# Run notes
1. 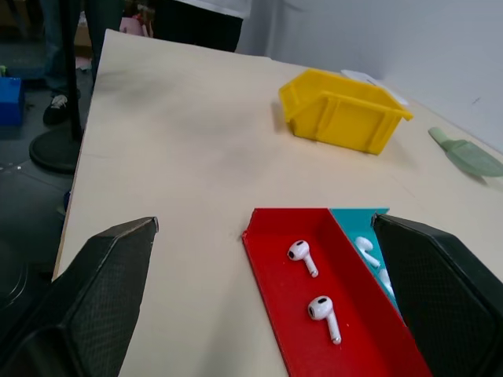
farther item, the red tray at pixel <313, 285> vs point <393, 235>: the red tray at pixel <313, 285>
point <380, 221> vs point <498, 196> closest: point <380, 221>
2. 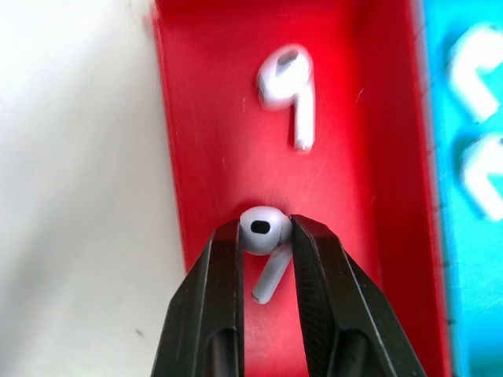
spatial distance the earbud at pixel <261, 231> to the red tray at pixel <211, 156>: 37 millimeters
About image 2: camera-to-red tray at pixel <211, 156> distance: 116 millimeters
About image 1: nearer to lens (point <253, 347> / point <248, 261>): point <253, 347>
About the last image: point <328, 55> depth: 114 millimeters
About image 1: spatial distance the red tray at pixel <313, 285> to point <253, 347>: 68 millimeters
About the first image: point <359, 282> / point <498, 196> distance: 452 millimeters
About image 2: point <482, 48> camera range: 112 millimeters
